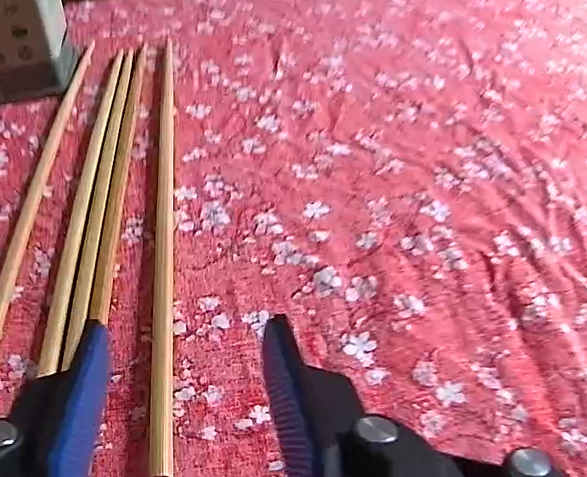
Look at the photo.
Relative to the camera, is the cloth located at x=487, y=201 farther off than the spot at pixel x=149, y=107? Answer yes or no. No.
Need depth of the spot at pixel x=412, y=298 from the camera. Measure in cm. Approximately 20.7cm.
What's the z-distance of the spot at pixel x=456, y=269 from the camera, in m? Approximately 0.217m.
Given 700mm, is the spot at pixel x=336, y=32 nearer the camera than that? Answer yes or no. Yes.
